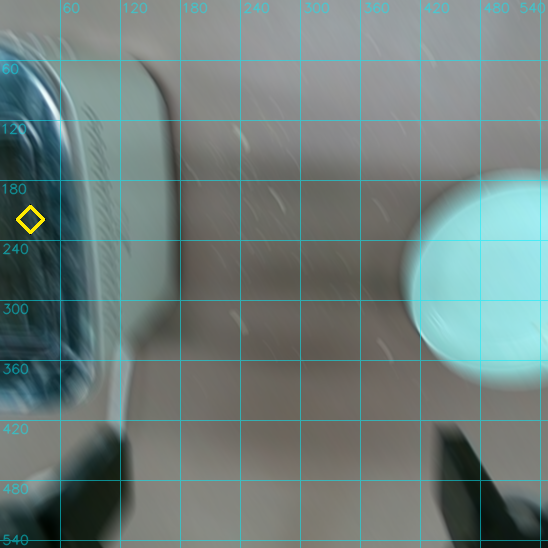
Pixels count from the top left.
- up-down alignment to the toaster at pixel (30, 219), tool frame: 6 cm up.
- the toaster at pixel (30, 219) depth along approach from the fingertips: 17 cm.
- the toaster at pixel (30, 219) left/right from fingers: 17 cm left.
